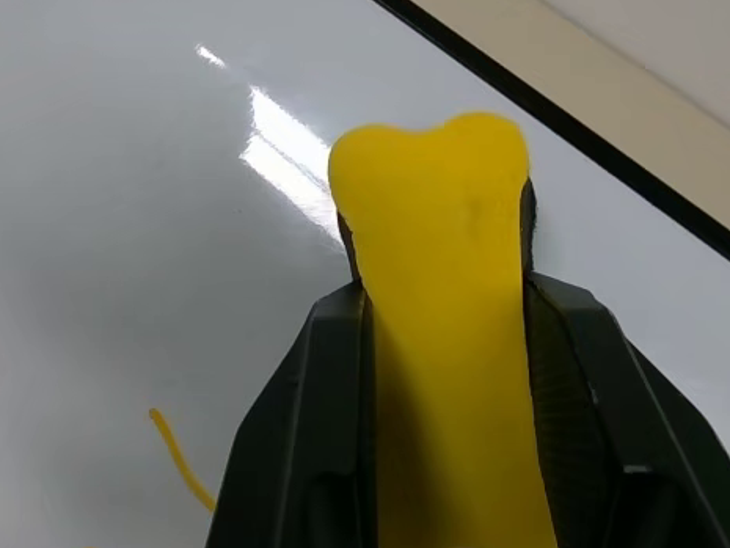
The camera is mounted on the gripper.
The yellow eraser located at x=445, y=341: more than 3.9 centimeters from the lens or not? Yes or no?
Yes
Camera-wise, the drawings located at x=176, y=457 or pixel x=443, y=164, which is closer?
Pixel x=443, y=164
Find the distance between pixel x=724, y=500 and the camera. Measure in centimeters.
Around 6.1 centimeters
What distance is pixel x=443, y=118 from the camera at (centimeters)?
Around 12.1 centimeters
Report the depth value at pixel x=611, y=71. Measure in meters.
Around 0.123 meters
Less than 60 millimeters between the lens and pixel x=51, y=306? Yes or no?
No
